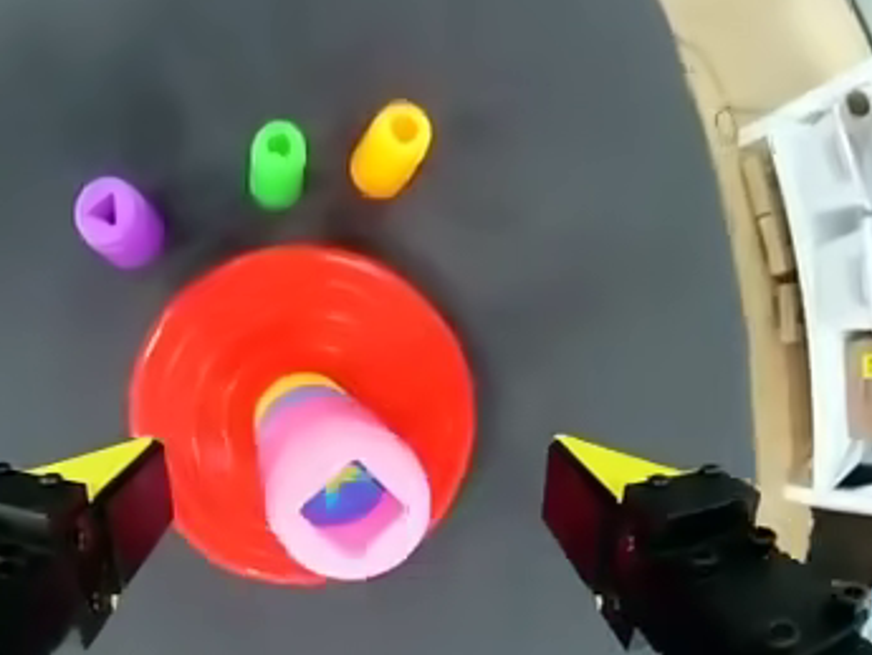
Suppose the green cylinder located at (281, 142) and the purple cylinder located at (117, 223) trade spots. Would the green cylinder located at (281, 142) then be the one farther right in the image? No.
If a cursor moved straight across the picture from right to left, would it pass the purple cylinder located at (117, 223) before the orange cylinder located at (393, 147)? No.
